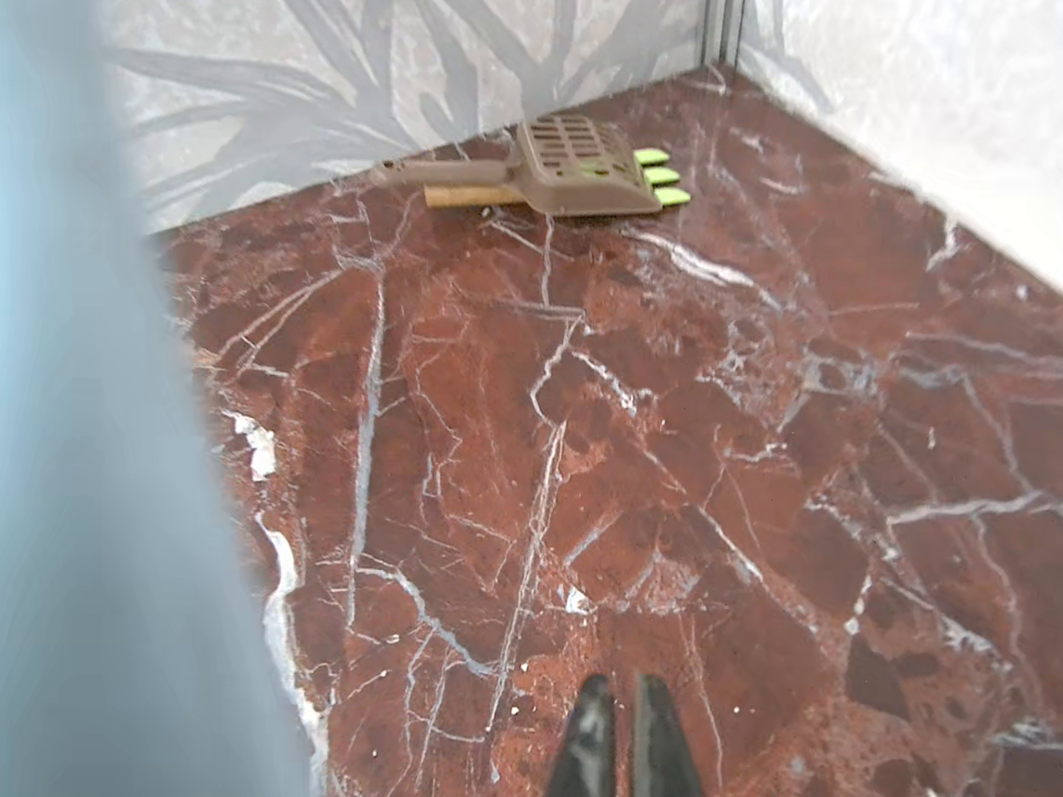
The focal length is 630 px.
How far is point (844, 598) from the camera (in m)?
0.281
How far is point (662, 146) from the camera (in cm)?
52.0
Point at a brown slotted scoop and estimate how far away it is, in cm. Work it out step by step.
Location: (573, 169)
Edges: (379, 165), (662, 165)
Size in pixels = 662 - 379 = 283 px
Real size ~ 21.2 cm
Distance from the camera = focal length * real size / size in pixels = 630 * 21.2 / 283 = 47.2 cm
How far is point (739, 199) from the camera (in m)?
0.474
